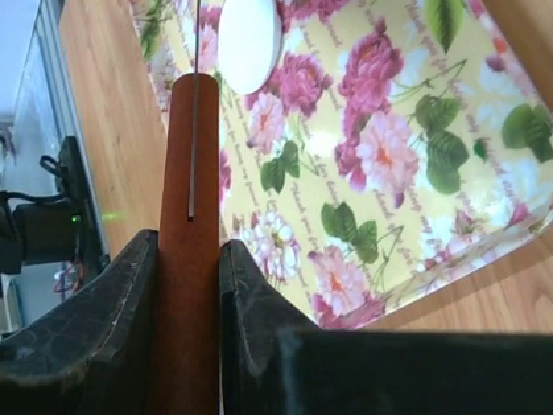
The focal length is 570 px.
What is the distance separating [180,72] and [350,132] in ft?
0.572

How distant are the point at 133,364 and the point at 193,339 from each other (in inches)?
0.90

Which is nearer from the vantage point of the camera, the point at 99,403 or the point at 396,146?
the point at 99,403

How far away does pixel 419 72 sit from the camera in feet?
0.716

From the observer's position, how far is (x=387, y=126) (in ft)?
0.765

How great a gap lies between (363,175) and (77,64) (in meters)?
0.433

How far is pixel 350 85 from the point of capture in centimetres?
24.7

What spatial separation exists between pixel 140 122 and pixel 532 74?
0.324 meters

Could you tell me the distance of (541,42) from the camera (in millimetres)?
184

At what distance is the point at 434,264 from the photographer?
22.1cm

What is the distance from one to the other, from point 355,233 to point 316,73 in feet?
0.248

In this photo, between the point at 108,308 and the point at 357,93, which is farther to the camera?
the point at 357,93

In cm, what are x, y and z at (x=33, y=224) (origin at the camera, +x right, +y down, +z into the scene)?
(-23.4, 1.6, 52.6)

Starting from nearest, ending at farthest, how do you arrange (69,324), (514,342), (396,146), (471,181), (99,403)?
(514,342)
(99,403)
(69,324)
(471,181)
(396,146)

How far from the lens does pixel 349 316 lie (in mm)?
260

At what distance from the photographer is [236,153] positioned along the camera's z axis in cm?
32.5

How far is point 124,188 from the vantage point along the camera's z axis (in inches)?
19.17

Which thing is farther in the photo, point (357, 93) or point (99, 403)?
point (357, 93)

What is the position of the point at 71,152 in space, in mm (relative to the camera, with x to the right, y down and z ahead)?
(-219, -58, 583)

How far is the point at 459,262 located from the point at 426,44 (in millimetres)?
80

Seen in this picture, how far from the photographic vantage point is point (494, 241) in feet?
0.637

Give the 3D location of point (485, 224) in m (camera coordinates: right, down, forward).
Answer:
(0.071, 0.005, 0.203)

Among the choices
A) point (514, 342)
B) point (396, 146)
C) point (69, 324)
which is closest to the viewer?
point (514, 342)
